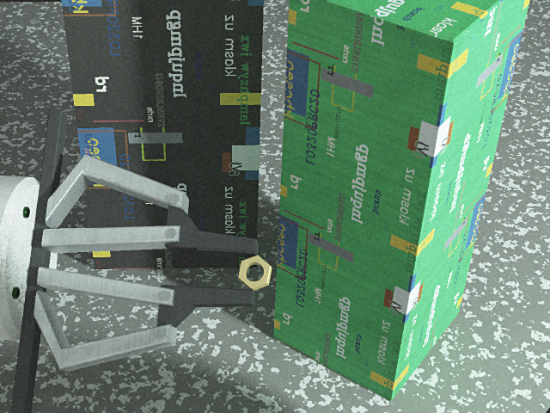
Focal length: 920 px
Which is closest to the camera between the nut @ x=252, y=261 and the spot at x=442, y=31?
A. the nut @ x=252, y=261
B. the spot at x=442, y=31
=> B.
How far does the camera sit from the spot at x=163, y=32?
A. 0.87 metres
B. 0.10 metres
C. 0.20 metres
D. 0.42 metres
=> D.
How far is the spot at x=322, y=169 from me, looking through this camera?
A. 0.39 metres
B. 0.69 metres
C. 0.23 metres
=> A.
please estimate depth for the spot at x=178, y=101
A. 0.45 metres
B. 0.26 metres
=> A.
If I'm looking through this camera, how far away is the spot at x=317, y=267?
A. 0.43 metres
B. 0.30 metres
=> A.
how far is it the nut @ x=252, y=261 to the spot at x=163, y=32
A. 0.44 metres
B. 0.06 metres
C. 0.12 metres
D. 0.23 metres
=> C.
